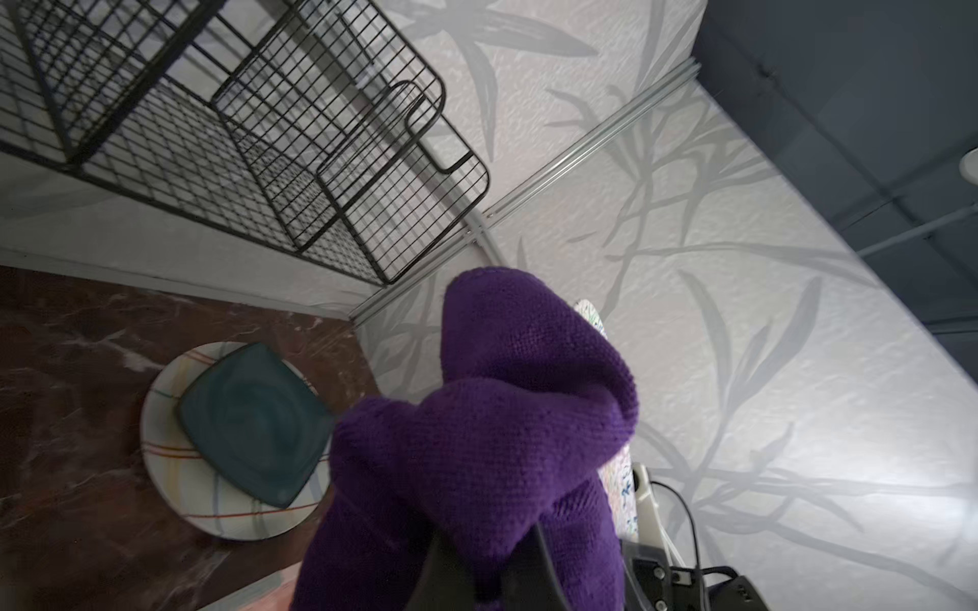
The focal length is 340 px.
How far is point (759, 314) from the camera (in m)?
0.663
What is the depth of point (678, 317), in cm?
70.2
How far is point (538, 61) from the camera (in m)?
0.533
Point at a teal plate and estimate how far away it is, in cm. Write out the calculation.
Pixel: (256, 423)
Endpoints: (204, 371), (310, 475)
Span in pixels = sqrt((310 - 204)^2 + (475 - 371)^2) = 148 px
Actual span ≈ 18.8 cm
Distance from the camera = focal length * actual span / span in pixels = 340 * 18.8 / 148 = 43.2 cm
